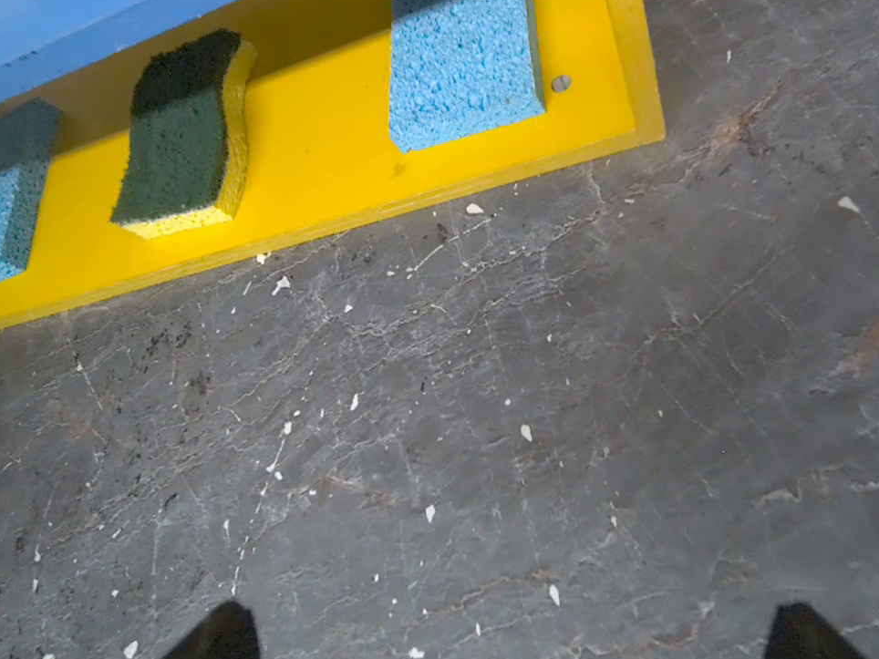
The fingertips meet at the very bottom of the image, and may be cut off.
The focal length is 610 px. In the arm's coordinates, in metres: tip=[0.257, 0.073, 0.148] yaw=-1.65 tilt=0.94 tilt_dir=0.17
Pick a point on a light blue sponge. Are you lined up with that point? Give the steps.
Light blue sponge: at (463, 87)
Spot straight below the gripper: (651, 604)
Offset right in the image ≈ -0.068 m
Offset up in the image ≈ 0.207 m
Image right, in the arm's axes = (cos(yaw), sin(yaw)) = (cos(-1.65), sin(-1.65)) = (-0.079, -0.997)
Image up, in the arm's axes = (-sin(yaw), cos(yaw)) = (0.997, -0.079)
Move = offset right · image right + offset up · image up = -0.068 · (-0.079, -0.997) + 0.207 · (0.997, -0.079) = (0.212, 0.051) m
Goal = tip + move = (0.257, 0.073) + (0.212, 0.051) = (0.469, 0.124) m
Length of the move = √(0.212² + 0.051²) = 0.218 m
Lined up (within 0.02 m)? 0.218 ≥ 0.02, so no
